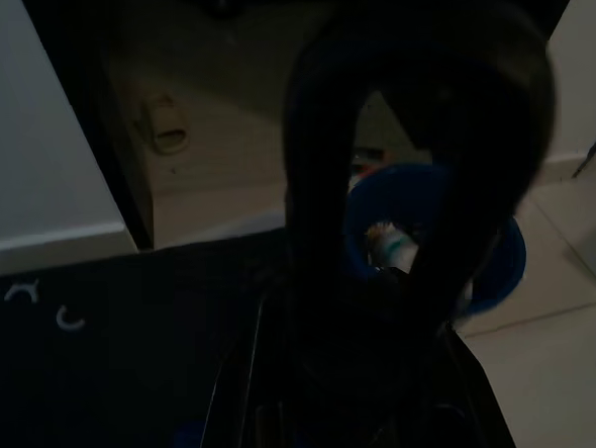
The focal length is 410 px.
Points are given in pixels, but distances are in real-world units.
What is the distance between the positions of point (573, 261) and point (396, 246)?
1.853 feet

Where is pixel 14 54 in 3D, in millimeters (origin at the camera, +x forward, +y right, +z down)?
(547, -383, -230)

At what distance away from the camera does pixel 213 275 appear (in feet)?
2.770

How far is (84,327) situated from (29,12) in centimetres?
53.3

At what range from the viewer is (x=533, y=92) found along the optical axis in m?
0.043

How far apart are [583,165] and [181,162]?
1068mm

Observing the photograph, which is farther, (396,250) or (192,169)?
(192,169)

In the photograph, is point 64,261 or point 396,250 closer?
point 396,250

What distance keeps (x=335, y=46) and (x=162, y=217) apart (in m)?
0.934

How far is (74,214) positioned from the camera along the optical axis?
779 millimetres

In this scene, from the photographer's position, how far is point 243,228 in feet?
3.011

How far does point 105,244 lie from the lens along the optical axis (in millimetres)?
834

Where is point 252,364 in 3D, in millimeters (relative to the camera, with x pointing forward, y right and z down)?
(71, -8, 24)

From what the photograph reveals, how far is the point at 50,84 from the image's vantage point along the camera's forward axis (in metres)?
0.586

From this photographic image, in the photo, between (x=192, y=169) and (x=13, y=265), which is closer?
(x=13, y=265)

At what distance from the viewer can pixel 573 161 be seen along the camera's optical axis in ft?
3.443

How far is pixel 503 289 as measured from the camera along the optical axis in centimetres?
60.3

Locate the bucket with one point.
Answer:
(500, 264)
